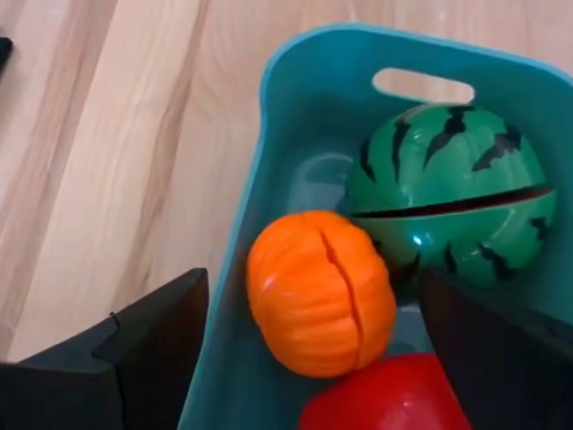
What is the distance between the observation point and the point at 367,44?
4.82 inches

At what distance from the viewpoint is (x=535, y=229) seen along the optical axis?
0.110m

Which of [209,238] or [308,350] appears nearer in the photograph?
[308,350]

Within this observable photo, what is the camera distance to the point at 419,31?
0.193m

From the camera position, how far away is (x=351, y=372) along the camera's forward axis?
0.111m

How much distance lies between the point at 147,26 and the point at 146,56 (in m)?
0.018

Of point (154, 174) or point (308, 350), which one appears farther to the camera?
point (154, 174)

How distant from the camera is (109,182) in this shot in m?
0.166

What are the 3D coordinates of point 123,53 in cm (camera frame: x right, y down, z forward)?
(-7.9, -7.9, 18.5)

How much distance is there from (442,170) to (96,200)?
0.449 ft

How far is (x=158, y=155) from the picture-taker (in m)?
0.170

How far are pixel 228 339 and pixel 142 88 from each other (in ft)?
0.405

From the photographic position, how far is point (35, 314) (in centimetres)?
14.9

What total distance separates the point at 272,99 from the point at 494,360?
3.66 inches

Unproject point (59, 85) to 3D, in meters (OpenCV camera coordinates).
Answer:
(-0.108, -0.061, 0.179)

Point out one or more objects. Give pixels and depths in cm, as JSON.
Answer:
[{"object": "orange ball", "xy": [321, 293], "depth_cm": 10.4}, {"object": "green striped ball", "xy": [453, 191], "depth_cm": 10.7}]

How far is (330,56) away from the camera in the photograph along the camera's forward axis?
127 millimetres
